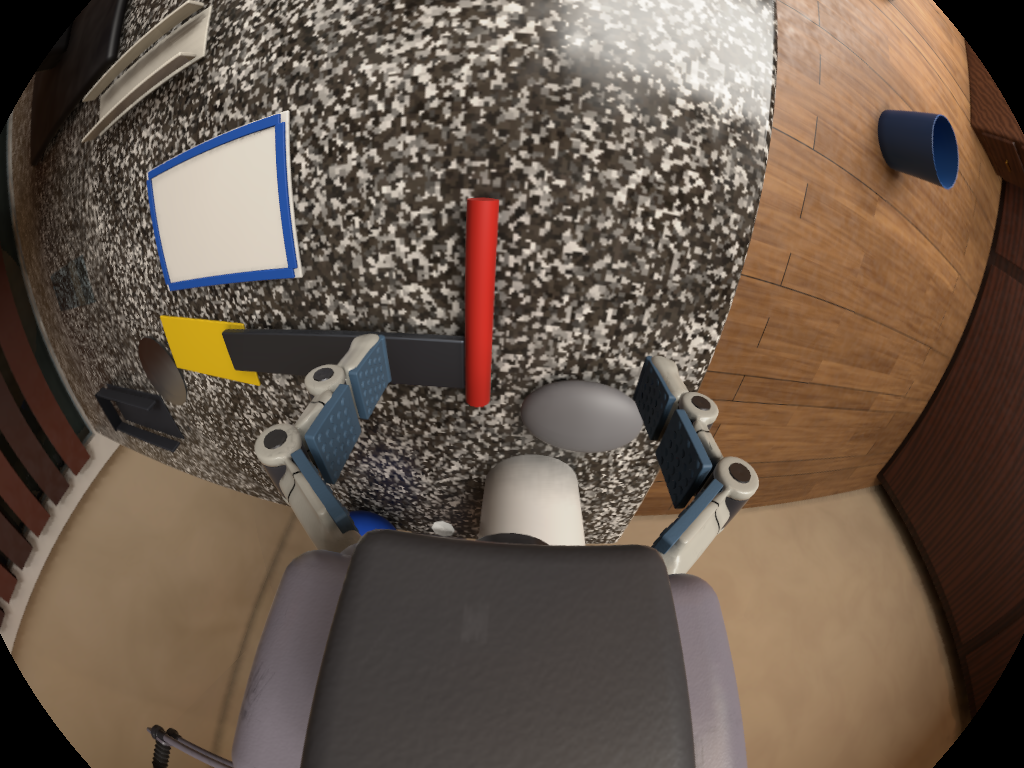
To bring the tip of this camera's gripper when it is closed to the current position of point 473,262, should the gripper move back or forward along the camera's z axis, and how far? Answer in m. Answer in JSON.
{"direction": "forward", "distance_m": 0.044}

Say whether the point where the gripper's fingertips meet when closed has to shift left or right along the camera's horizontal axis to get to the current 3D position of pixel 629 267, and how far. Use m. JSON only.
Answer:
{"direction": "right", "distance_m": 0.073}

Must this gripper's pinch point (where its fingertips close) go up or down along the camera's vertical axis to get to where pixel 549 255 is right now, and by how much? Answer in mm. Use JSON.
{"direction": "up", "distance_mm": 70}

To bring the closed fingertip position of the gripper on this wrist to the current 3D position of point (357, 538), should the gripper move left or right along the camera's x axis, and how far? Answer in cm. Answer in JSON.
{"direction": "left", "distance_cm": 3.7}

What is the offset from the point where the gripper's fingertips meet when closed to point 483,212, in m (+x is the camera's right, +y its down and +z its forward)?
(-0.016, -0.084, 0.027)

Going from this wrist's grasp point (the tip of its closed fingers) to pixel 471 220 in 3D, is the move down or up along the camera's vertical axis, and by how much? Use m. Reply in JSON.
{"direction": "up", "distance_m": 0.081}

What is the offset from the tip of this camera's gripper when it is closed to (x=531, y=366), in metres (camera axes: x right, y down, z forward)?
(0.013, -0.005, 0.104)

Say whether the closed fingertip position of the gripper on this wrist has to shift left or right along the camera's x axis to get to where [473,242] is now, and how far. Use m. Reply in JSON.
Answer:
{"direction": "left", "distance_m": 0.022}

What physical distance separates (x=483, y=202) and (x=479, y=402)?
0.135 metres

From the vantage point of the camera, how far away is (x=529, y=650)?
0.070 feet

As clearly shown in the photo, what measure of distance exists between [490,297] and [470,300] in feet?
0.039

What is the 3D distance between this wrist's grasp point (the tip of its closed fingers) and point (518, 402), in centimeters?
12.6

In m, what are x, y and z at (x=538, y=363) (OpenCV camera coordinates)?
(0.019, -0.015, 0.243)

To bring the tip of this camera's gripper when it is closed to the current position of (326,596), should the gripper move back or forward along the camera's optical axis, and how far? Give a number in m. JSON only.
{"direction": "back", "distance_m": 0.101}

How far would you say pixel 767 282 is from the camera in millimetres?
925

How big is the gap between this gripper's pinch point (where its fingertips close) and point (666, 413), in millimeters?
63

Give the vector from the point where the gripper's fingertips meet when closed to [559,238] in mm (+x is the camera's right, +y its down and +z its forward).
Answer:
(27, -79, 50)

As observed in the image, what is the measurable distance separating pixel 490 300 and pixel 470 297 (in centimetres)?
1.2

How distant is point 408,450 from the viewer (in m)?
0.302

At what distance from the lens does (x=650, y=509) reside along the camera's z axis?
5.509 feet
